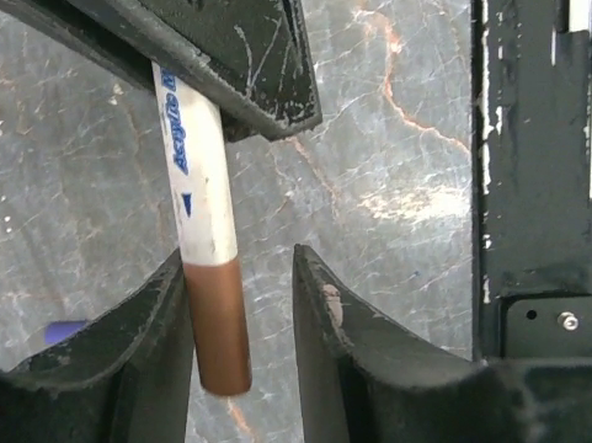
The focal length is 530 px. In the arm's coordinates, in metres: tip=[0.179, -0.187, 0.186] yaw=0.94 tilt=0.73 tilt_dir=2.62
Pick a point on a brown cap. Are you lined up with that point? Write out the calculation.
Brown cap: at (211, 281)
Spot straight below the gripper: (243, 257)
Error right in the picture ~ -0.003 m
Error up in the picture ~ 0.007 m, ignoring height (the point only appears below the landing spot because of the viewpoint)
Picture right, in the arm's axes = (cos(yaw), sin(yaw)) = (cos(0.94), sin(0.94)) = (0.590, 0.808)
Picture up, in the arm's axes = (-sin(yaw), cos(yaw)) = (-0.808, 0.590)
Move = error right * picture right + error up * picture up = -0.003 * (0.590, 0.808) + 0.007 * (-0.808, 0.590) = (-0.007, 0.002) m
New position = tip + move = (0.179, -0.187) + (-0.007, 0.002) = (0.172, -0.185) m
Length of the move = sqrt((-0.007)**2 + 0.002**2) = 0.007 m
Lined up (within 0.02 m)? 0.007 < 0.02, so yes
